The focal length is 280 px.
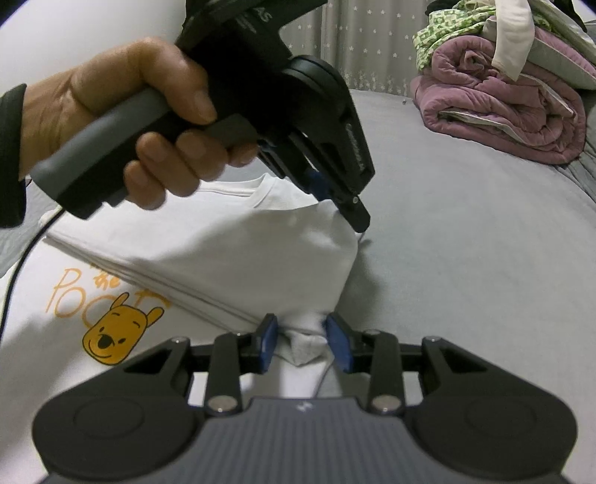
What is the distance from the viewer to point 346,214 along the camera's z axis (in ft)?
0.67

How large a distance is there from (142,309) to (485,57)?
87.1 centimetres

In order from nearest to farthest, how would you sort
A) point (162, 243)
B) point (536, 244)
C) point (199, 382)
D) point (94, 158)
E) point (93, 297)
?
1. point (94, 158)
2. point (199, 382)
3. point (93, 297)
4. point (162, 243)
5. point (536, 244)

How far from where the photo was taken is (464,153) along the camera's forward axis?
476 millimetres

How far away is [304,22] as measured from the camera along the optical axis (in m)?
1.71

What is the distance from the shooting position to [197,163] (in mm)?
133

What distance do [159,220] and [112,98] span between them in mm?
159

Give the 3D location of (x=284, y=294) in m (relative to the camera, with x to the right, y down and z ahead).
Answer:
(-0.012, 0.024, 0.174)

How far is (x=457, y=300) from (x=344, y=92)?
0.17 meters

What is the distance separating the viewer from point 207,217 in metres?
0.25

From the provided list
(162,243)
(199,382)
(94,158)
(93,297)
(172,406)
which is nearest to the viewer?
(172,406)

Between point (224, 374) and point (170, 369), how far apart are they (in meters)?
0.02

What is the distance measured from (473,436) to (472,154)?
1.950 feet

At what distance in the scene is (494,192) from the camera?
34.0cm

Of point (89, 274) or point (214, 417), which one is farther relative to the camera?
point (89, 274)

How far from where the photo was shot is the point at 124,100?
107mm

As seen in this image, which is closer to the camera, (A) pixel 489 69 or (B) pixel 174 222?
(B) pixel 174 222

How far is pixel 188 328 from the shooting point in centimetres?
16.2

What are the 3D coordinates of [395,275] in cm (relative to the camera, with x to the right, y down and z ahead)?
(7.1, 1.5, 20.9)

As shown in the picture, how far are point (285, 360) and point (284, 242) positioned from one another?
0.10 meters

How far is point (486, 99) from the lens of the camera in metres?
0.51

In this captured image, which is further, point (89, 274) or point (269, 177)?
point (269, 177)

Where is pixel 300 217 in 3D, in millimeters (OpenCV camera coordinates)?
(-3, -32, 232)
